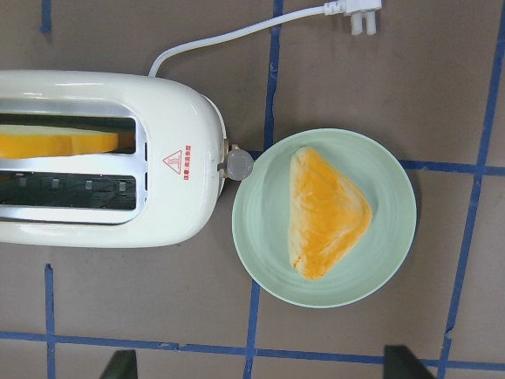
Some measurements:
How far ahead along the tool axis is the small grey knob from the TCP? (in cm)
16.5 centimetres
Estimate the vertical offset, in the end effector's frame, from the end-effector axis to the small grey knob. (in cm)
up by 7.6 centimetres
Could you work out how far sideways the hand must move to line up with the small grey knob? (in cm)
left by 0.3 centimetres
